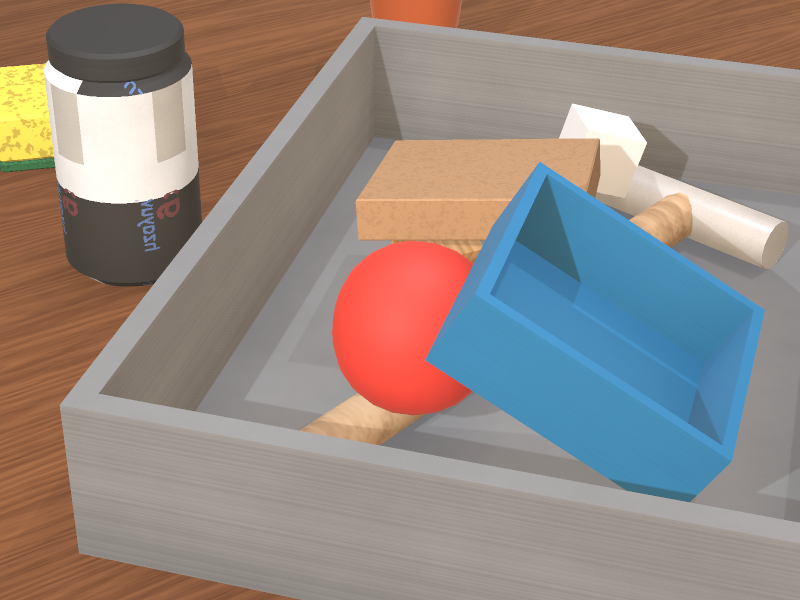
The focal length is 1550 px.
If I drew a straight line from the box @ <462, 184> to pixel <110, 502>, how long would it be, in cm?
22.7 cm
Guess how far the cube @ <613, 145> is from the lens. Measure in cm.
81.6 cm
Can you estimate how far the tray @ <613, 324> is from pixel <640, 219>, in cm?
16.2 cm
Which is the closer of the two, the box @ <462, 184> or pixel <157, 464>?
Pixel <157, 464>
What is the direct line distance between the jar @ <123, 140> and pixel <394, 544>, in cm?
27.3 cm
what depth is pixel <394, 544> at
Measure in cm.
58.4 cm
